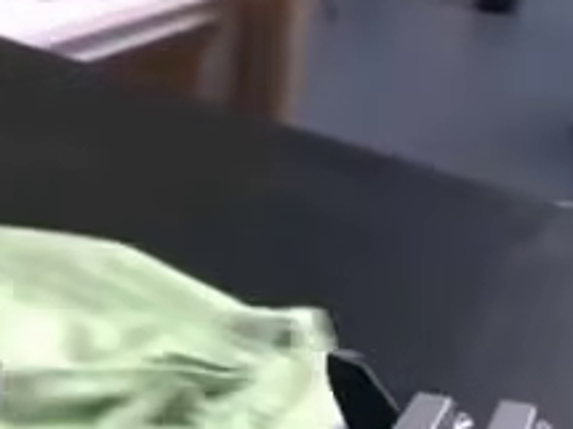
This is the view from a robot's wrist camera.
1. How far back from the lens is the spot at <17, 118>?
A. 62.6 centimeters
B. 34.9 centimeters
A
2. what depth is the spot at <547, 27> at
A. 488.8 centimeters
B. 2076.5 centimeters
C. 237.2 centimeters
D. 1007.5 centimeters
A
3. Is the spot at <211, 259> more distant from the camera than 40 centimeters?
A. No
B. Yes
B
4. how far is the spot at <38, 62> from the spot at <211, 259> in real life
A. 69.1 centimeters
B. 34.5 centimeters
B
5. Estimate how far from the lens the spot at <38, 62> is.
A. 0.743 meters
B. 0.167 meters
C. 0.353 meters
A
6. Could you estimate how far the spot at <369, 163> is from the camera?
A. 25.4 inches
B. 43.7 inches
A
